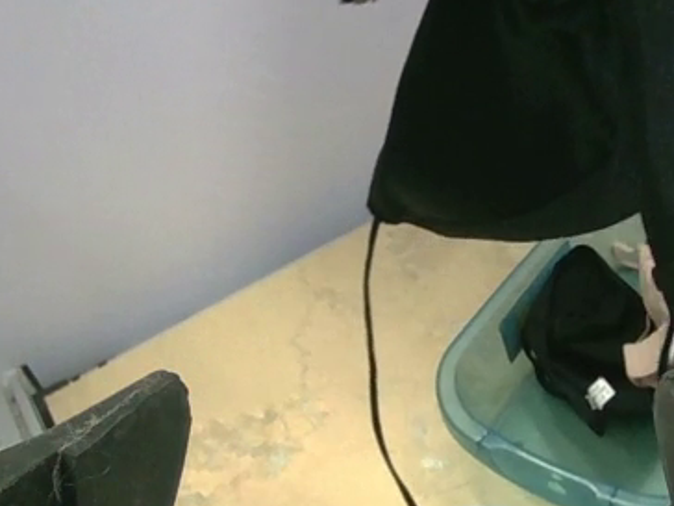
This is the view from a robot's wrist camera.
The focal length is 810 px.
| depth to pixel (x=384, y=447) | 67.2 cm |
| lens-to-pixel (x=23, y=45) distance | 72.8 cm |
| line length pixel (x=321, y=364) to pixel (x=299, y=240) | 22.4 cm |
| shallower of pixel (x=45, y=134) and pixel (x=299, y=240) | pixel (x=45, y=134) |
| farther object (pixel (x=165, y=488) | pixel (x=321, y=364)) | pixel (x=321, y=364) |
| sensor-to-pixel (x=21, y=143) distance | 76.1 cm |
